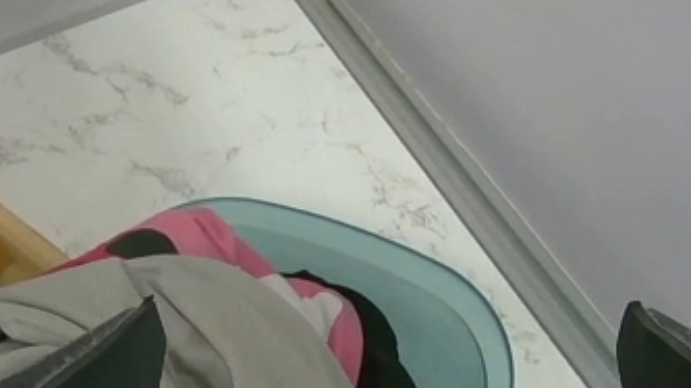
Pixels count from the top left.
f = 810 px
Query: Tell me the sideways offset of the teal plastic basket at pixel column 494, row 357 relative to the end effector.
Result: 5 cm to the right
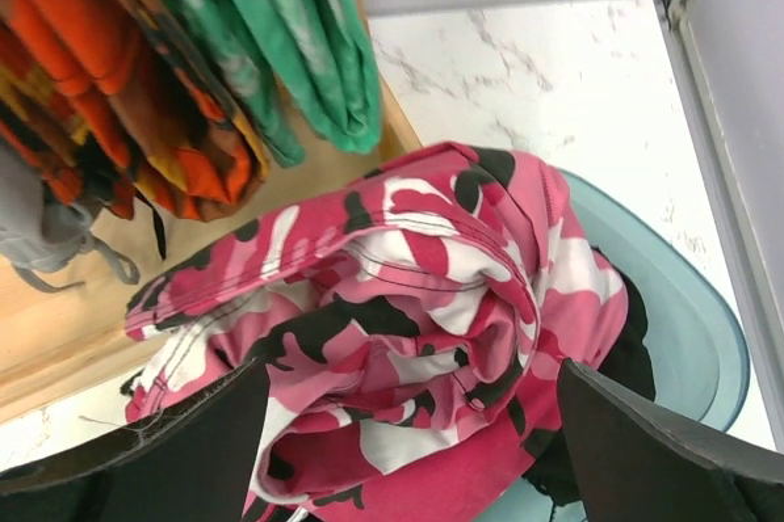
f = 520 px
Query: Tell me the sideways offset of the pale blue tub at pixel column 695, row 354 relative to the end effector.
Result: 18 cm to the right
